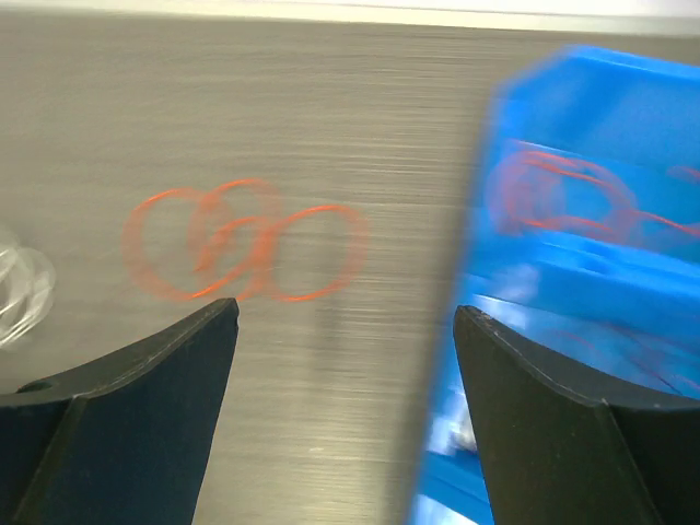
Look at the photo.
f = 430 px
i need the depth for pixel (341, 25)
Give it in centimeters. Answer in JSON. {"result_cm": 43.6}
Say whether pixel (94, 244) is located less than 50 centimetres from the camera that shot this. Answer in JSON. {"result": true}
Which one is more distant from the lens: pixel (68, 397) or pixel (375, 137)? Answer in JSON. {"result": "pixel (375, 137)"}
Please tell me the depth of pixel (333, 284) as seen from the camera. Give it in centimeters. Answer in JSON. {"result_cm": 36.9}
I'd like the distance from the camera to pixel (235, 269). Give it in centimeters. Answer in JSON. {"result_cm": 37.5}
